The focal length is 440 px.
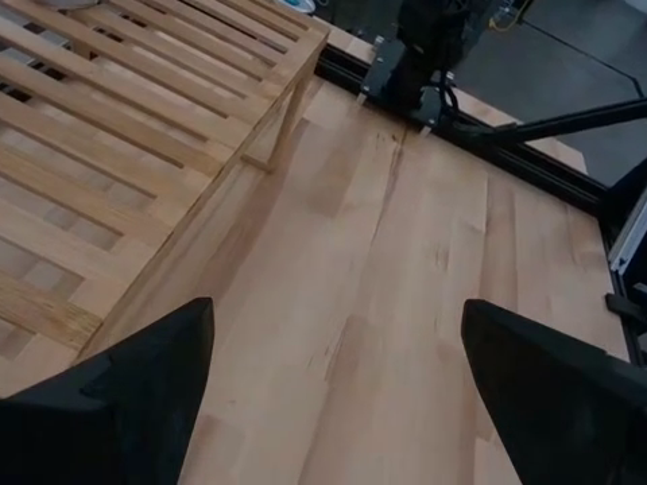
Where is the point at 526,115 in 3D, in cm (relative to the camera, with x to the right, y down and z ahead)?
(133.8, -84.2, 293.8)

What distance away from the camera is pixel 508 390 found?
89mm

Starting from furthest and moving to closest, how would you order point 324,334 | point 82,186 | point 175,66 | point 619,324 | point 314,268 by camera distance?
point 619,324 > point 314,268 > point 324,334 > point 175,66 > point 82,186

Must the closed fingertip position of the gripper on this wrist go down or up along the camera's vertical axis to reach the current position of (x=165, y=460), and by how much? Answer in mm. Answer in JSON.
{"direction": "down", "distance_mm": 19}

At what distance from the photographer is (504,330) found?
8.9cm

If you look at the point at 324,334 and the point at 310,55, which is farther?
the point at 324,334

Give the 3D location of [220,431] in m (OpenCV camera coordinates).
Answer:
(-0.074, 0.135, 0.306)

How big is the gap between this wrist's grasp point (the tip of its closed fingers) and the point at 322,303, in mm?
300

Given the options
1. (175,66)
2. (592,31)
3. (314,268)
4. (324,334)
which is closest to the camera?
(175,66)

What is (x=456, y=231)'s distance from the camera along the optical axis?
1.788 feet

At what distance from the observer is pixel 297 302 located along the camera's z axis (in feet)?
1.305

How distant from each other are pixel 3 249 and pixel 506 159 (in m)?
0.641

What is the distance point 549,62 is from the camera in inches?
147.82

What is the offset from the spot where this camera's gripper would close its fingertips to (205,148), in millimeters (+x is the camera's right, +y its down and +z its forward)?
(-69, -71, 123)

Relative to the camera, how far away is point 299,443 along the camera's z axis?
0.321m

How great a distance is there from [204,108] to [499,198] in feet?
1.601

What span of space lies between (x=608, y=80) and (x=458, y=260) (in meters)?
4.521

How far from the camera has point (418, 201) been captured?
0.554 meters

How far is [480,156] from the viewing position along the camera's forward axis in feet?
2.220

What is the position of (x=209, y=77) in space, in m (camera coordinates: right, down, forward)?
(-0.072, -0.104, 0.273)

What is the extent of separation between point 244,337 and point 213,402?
59 mm

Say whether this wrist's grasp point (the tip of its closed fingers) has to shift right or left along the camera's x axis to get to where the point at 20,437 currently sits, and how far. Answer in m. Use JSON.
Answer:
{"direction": "left", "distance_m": 0.035}

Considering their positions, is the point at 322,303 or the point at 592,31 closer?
the point at 322,303

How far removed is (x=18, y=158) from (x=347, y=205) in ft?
1.168

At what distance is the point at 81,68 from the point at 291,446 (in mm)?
283

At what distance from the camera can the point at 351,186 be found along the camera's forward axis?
0.526 metres

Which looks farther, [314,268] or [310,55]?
[314,268]
